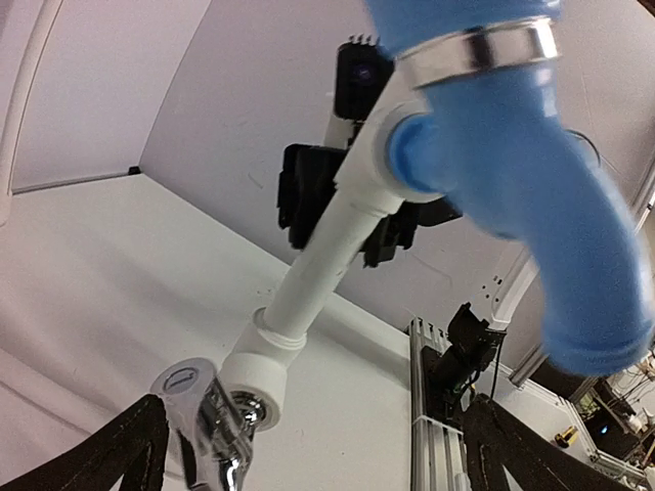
- Which sits closer to the camera, the point at (396, 373) or the point at (166, 429), in this frame?
- the point at (166, 429)
- The point at (186, 205) or the point at (96, 280): which one is farther away from the camera?
- the point at (186, 205)
- Say the depth of the point at (467, 367). (Unit: m)
- 0.491m
- Between the point at (396, 373) and the point at (467, 367), how far is it, in m?
- 0.118m
- Give the depth of the point at (488, 243) relative to the camera. (Unit: m)
- 0.651m
